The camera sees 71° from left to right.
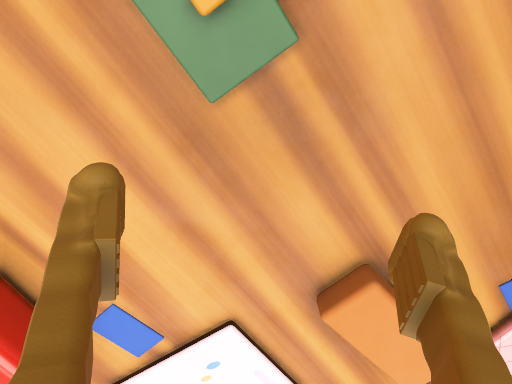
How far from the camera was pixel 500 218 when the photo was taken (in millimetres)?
252

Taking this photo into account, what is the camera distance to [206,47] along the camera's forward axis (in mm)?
191

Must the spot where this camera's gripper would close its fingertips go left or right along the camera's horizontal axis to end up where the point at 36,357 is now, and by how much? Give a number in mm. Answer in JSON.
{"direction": "left", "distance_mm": 42}

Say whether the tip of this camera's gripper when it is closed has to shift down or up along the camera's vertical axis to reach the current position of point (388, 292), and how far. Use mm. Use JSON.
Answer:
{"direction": "down", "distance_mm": 59}

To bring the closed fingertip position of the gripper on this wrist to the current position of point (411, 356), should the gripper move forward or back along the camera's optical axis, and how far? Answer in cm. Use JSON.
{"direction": "forward", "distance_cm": 14.1}

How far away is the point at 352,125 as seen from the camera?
8.60 inches

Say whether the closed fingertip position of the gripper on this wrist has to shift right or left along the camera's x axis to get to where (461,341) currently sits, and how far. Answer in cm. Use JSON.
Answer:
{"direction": "right", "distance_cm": 4.6}

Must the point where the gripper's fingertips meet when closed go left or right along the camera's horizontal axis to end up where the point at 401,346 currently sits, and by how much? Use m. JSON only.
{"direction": "right", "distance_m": 0.106}

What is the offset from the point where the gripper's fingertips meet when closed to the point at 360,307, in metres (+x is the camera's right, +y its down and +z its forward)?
(0.069, 0.070, 0.116)

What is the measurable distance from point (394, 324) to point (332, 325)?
45 mm

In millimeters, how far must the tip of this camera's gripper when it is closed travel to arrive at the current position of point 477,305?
71

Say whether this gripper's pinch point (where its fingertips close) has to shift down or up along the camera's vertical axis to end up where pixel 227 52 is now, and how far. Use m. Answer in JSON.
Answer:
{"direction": "up", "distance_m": 0.085}

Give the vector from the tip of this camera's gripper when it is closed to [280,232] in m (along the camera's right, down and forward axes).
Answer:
(0.014, 0.018, 0.117)

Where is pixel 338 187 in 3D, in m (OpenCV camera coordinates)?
(0.054, -0.003, 0.237)

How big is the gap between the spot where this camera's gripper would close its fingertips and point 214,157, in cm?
10.0

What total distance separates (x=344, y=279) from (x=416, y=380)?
11.0 centimetres

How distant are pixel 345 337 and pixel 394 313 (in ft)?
0.131

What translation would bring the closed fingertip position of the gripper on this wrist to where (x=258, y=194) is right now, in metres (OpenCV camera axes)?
(-0.002, -0.009, 0.103)

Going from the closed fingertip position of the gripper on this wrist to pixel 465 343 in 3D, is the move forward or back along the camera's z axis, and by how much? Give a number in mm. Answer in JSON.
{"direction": "back", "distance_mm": 50}

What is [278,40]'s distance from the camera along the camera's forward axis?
19.0 cm
